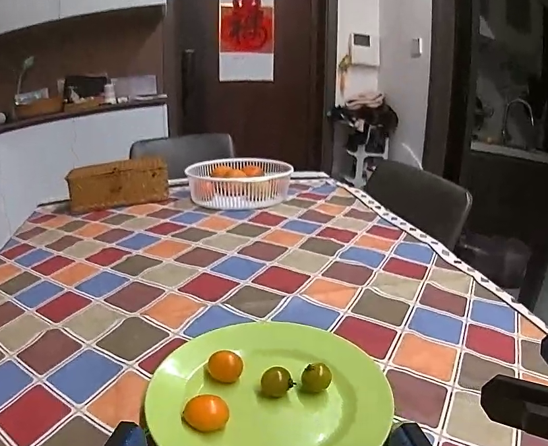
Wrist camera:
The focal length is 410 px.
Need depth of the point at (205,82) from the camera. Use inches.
92.8

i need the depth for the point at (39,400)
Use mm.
330

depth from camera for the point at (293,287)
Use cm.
56.0

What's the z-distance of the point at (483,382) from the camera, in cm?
37.0

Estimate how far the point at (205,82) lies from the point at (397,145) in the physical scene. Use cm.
117.9

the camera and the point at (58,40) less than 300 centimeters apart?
yes

